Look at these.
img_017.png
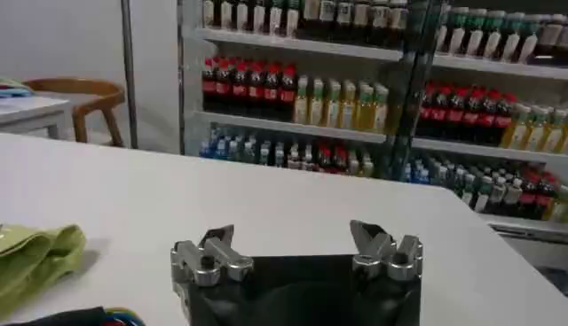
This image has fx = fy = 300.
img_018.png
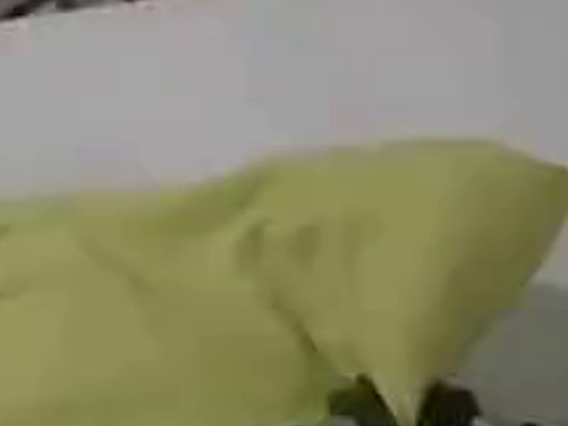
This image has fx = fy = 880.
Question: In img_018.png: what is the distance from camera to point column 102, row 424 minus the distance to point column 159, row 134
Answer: Around -16.5 centimeters, I think.

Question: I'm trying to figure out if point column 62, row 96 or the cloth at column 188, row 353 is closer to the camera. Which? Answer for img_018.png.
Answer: Pretty sure it's the cloth at column 188, row 353.

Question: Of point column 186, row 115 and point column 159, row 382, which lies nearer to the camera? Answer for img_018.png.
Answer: It's point column 159, row 382.

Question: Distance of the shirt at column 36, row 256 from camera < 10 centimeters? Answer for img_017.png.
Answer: No

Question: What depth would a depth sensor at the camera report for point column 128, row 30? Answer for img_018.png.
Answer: About 59.1 centimeters from the camera.

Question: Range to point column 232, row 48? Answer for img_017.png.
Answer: 156.6 centimeters from the camera.

